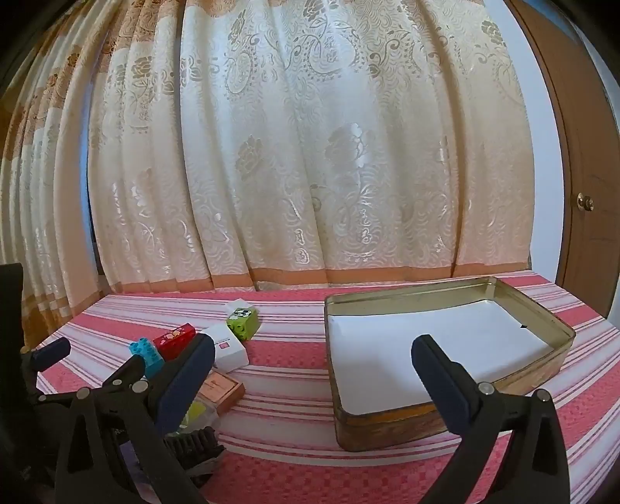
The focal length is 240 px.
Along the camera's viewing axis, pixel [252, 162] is 406 mm out.
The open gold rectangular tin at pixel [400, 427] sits 133 mm from the camera.
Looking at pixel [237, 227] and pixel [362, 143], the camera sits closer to pixel [362, 143].
